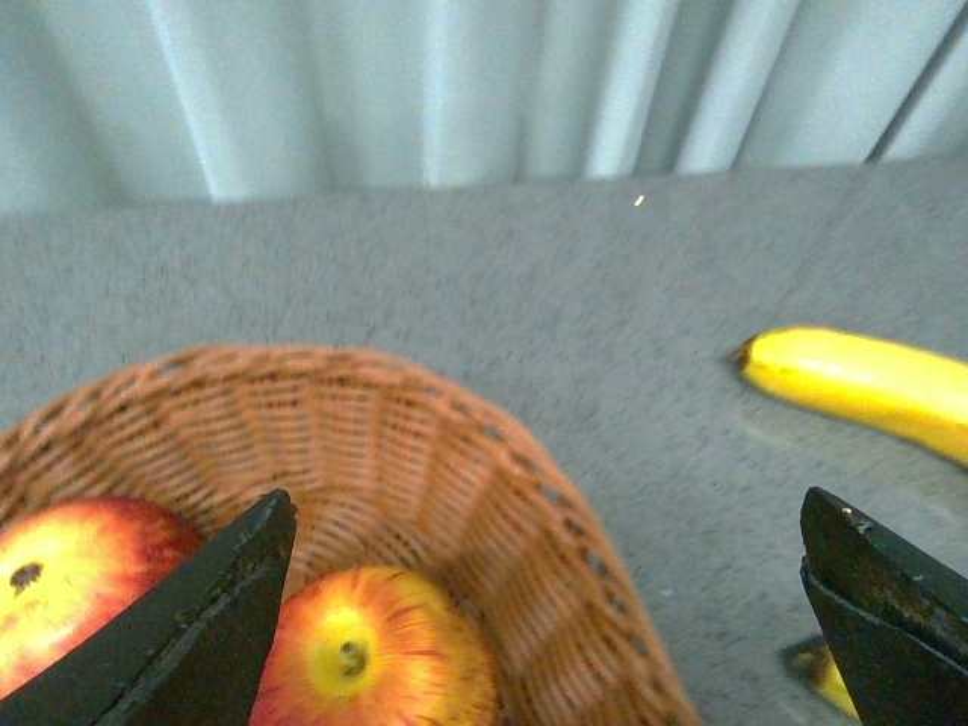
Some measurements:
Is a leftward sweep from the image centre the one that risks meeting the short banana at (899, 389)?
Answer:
No
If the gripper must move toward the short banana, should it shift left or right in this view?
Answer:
Right
